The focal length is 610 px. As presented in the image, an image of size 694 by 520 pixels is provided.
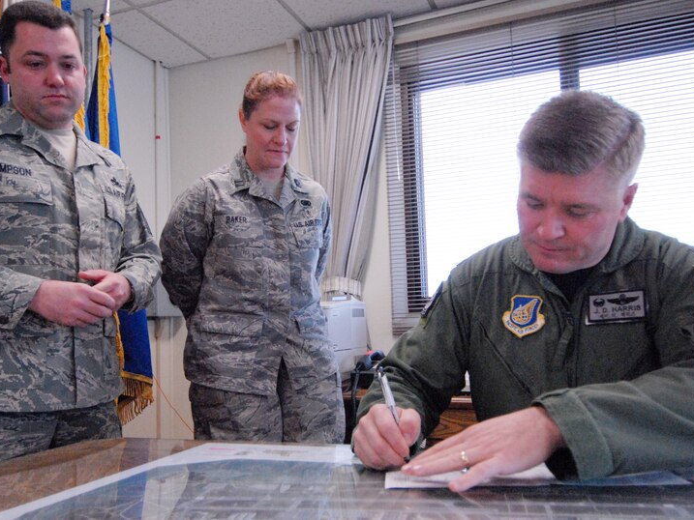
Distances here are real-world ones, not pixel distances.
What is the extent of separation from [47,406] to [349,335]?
167cm

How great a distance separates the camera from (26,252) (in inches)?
54.1

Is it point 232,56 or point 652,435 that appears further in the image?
point 232,56

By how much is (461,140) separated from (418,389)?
2.32m

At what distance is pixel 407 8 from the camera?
125 inches

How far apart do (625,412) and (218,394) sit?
3.87 ft

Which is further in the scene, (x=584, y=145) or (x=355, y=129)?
(x=355, y=129)

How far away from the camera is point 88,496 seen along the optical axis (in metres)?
0.75

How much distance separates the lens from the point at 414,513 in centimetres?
65

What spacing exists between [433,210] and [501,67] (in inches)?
32.0

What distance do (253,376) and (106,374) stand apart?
398mm

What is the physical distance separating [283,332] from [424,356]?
2.36 feet

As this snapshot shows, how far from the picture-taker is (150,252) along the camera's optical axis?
1.67 m

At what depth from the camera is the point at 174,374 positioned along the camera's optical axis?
3.54m

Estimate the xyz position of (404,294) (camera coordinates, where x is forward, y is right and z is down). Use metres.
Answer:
(3.25, 0.31, 0.18)

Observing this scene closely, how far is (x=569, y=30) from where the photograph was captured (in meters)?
3.02

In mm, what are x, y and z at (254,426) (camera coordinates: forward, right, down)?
(1670, -255, 458)

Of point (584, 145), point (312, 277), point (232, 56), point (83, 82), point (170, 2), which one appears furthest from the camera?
point (232, 56)

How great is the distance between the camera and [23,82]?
1.44 meters

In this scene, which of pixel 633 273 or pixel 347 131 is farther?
pixel 347 131

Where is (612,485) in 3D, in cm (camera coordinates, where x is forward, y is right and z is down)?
(74, 32, 27)

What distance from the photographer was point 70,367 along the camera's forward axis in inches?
54.2

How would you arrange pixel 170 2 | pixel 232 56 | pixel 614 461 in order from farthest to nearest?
1. pixel 232 56
2. pixel 170 2
3. pixel 614 461
